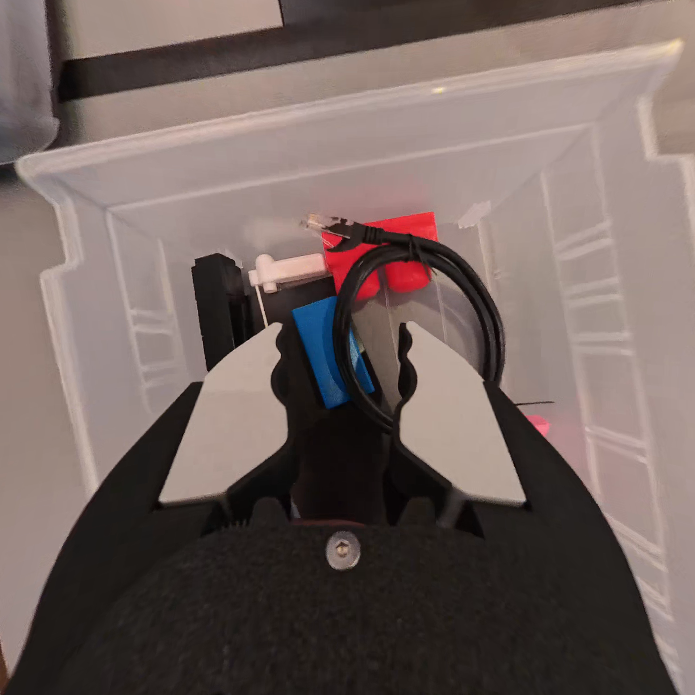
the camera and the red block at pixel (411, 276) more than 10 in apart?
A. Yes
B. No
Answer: B
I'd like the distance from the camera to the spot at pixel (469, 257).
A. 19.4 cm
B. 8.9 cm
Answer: A
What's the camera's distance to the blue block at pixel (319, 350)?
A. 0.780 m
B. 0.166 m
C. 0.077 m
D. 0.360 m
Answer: B
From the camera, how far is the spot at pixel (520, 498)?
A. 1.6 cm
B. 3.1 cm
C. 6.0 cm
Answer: C
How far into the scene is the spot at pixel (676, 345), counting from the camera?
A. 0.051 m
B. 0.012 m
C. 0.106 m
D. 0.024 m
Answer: C
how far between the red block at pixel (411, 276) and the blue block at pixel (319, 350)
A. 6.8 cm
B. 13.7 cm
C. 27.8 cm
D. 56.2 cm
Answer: A
